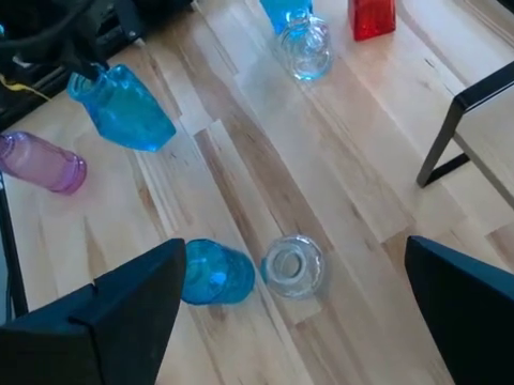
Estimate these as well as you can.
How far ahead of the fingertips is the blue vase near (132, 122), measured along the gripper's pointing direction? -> Roughly 301 millimeters
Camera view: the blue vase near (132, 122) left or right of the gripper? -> Left
